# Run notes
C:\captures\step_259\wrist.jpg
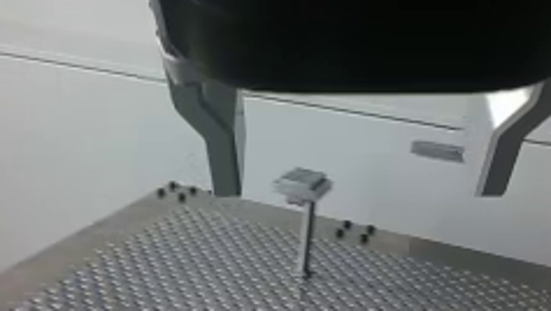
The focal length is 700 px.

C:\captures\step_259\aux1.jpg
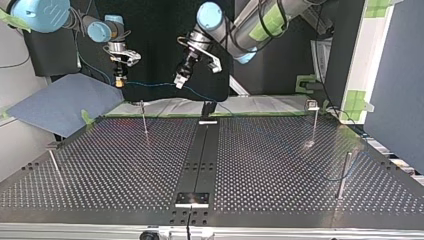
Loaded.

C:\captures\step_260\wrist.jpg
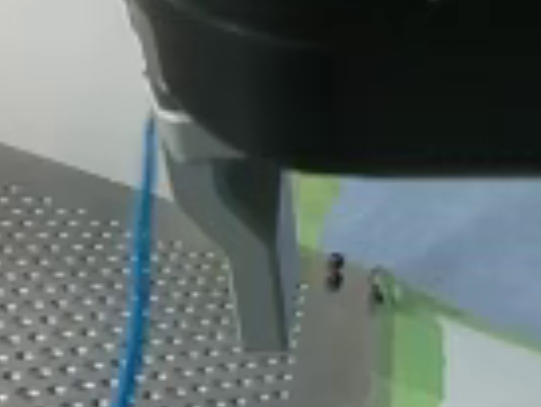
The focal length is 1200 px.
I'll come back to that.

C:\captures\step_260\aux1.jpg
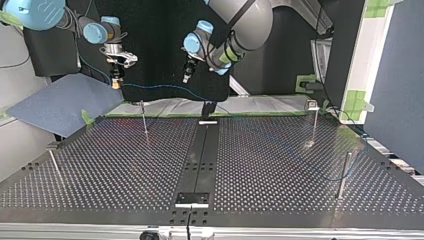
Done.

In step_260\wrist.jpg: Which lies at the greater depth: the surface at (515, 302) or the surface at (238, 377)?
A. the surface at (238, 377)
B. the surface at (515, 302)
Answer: B. the surface at (515, 302)
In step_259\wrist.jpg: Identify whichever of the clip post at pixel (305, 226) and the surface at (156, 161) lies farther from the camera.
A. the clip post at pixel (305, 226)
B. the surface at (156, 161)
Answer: B. the surface at (156, 161)
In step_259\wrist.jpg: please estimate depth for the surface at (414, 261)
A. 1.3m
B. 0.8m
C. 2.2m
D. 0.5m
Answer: B. 0.8m
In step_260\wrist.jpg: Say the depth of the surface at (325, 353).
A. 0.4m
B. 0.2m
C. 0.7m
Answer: C. 0.7m
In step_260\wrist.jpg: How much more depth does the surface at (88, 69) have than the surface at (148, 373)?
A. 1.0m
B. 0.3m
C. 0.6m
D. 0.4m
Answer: C. 0.6m
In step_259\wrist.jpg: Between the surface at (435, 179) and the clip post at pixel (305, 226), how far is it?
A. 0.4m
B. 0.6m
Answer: B. 0.6m
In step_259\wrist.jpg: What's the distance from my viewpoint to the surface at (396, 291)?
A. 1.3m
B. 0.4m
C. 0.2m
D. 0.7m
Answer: D. 0.7m
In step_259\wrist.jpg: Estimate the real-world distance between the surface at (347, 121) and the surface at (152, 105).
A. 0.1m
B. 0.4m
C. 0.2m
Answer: B. 0.4m
